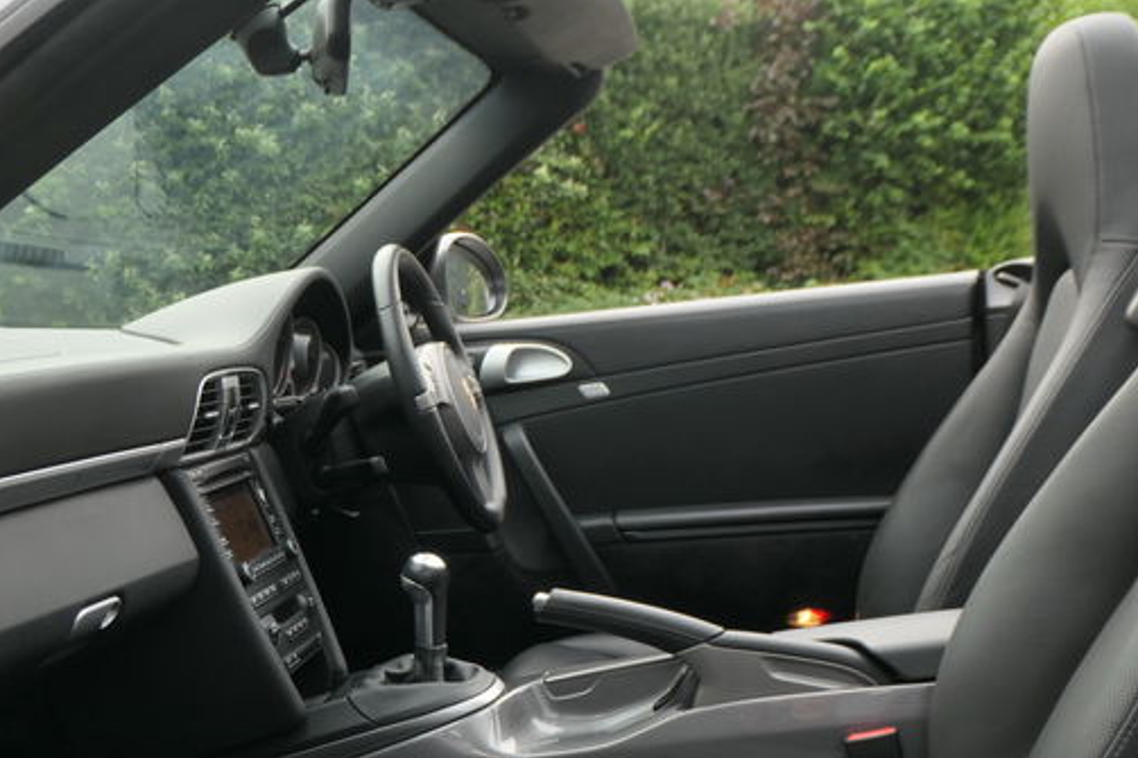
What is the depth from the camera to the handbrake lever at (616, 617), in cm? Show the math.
Opposite edges: (532, 596), (716, 638)
Actual size parallel to the image plane ≈ 19.3 cm
Size in pixels = √((716 - 532)² + (638 - 596)²) = 189 px
Focal length ≈ 1450 px
Depth = focal length · actual size / size in pixels = 1450 · 19.3 / 189 = 148.1 cm
